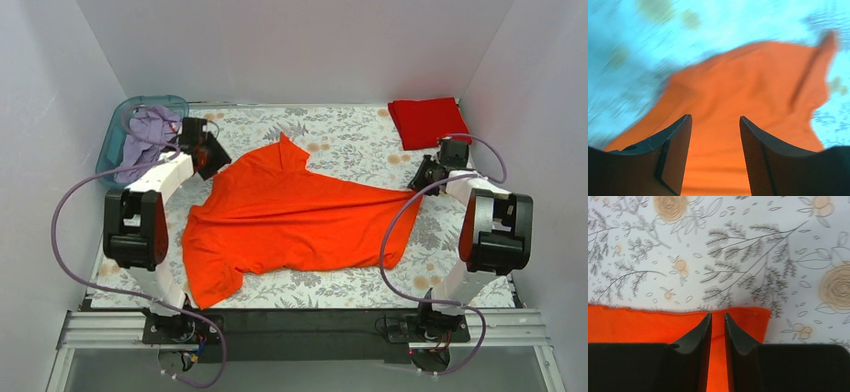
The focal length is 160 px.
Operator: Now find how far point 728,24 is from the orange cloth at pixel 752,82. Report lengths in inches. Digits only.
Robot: 3.5
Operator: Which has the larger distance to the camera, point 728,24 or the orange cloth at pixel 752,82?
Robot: orange cloth at pixel 752,82
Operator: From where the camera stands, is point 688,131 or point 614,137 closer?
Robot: point 688,131
